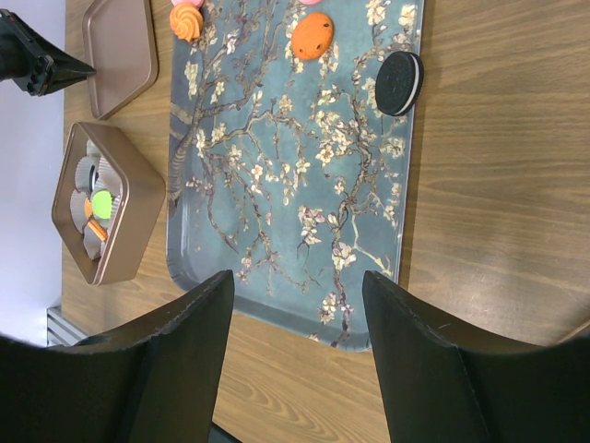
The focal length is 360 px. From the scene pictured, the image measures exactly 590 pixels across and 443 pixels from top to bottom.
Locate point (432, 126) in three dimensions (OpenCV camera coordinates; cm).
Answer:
(10.3, -7.5, 27.6)

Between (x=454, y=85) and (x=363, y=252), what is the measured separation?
147 millimetres

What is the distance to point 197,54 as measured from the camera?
0.43 metres

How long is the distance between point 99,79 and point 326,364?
22.69 inches

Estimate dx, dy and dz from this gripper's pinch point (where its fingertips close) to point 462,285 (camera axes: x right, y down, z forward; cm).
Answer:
(12.3, 2.9, 11.9)

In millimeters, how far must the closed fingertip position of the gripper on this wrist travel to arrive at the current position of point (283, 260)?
215

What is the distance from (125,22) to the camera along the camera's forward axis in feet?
1.77

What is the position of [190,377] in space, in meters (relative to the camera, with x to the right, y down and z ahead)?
(-0.027, 0.038, 0.090)

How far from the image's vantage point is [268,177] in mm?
368

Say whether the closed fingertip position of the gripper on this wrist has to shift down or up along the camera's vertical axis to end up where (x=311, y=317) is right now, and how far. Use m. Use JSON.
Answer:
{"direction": "down", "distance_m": 0.072}

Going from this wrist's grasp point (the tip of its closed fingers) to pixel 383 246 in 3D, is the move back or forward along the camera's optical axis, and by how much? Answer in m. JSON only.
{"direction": "forward", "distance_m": 0.150}

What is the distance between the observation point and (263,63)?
0.37m

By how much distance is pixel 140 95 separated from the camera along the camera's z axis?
51.8 cm

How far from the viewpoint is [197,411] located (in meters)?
0.10

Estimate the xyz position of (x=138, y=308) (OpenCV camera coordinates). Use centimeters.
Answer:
(-24.5, 12.9, 54.9)

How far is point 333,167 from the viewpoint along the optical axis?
32.3cm

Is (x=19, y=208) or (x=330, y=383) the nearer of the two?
(x=330, y=383)

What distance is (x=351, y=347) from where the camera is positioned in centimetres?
30.6

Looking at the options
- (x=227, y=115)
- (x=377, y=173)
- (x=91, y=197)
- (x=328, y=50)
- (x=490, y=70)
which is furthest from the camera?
(x=91, y=197)

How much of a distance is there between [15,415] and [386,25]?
0.33 m

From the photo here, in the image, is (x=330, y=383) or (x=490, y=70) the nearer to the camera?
(x=490, y=70)

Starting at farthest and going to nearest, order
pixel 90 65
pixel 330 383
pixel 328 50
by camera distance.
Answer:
1. pixel 90 65
2. pixel 330 383
3. pixel 328 50

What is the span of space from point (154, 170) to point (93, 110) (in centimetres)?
21.4

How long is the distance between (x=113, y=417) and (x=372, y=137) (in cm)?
27.8

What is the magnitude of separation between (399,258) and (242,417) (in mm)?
278

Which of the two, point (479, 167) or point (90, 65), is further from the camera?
point (90, 65)

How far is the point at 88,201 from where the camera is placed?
0.58 meters
